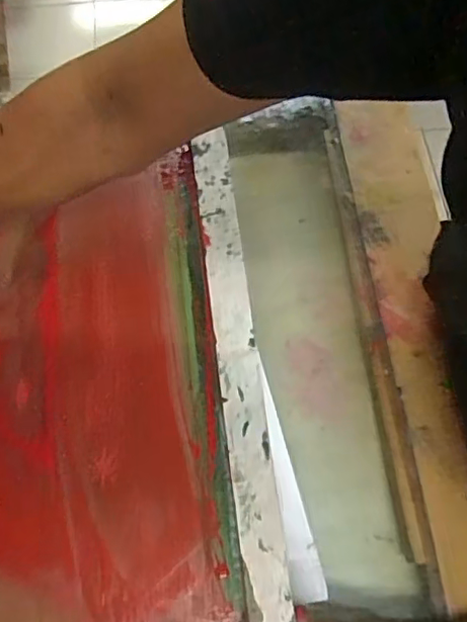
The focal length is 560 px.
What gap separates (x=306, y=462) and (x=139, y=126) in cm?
35.1

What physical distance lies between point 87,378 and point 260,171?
311 millimetres

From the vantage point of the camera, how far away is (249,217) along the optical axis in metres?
0.603

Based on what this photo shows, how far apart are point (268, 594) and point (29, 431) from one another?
0.222 m

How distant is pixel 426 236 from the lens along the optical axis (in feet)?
1.956

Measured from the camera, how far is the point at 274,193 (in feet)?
2.061

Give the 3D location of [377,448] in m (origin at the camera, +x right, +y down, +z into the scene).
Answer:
(0.125, 0.123, 0.556)

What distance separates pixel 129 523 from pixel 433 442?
26.6 centimetres

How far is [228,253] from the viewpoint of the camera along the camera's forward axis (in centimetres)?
47.3

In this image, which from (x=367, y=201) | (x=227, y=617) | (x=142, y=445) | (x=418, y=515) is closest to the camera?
(x=227, y=617)

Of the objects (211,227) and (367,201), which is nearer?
(211,227)

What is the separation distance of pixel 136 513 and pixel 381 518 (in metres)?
0.222

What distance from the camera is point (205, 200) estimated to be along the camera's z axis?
1.598 ft

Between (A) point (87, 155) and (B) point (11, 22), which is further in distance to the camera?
(B) point (11, 22)

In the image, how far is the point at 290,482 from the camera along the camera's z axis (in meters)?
0.500

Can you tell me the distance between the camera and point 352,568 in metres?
0.521

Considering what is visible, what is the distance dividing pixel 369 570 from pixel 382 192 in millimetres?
351

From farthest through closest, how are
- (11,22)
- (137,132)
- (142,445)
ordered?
1. (11,22)
2. (142,445)
3. (137,132)

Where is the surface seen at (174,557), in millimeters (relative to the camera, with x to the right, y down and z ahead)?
(-47, 183, 435)

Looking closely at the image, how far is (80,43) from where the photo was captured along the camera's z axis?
178.9 centimetres

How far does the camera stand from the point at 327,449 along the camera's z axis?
55.2cm

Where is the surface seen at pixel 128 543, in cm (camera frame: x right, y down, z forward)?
(-8.4, 17.7, 43.9)

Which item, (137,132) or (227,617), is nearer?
(137,132)
